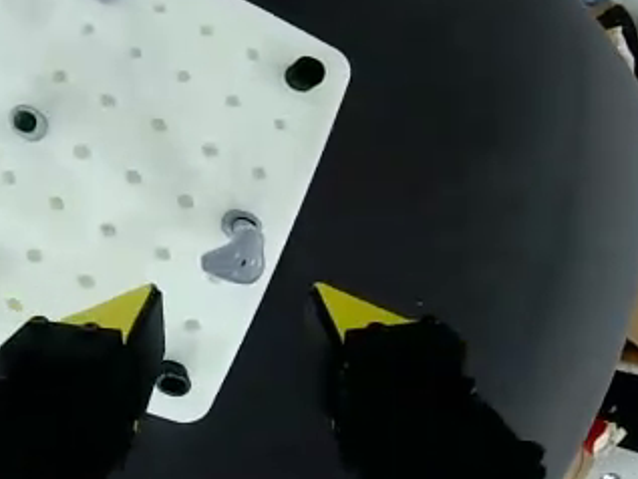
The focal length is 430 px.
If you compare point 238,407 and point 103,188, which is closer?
point 103,188

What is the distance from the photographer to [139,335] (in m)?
0.090

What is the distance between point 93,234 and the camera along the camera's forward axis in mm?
128

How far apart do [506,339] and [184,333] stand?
0.179m

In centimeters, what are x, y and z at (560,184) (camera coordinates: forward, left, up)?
(24.2, -15.6, 2.6)

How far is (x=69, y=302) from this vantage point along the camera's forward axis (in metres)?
0.127

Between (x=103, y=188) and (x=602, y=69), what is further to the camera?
(x=602, y=69)

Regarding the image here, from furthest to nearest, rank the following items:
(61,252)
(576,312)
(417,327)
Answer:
(576,312) > (61,252) > (417,327)

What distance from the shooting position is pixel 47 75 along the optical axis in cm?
11.5

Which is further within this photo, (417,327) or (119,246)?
(119,246)

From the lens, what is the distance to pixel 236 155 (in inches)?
5.77

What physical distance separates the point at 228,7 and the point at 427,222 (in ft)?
0.417

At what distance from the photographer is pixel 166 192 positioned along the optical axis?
138 millimetres

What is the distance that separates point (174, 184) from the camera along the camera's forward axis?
13.8 centimetres

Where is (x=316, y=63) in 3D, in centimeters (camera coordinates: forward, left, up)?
(14.3, 0.0, 6.2)

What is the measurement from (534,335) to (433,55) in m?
0.180

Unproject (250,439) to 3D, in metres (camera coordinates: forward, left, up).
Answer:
(0.167, 0.025, -0.087)

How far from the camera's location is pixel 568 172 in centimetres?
24.6

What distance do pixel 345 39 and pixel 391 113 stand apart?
38 millimetres

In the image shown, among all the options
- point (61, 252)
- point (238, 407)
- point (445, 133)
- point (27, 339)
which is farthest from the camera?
point (445, 133)

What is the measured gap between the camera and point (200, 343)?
14.7 centimetres

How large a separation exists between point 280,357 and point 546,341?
0.610 feet

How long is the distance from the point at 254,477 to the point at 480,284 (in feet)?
0.469
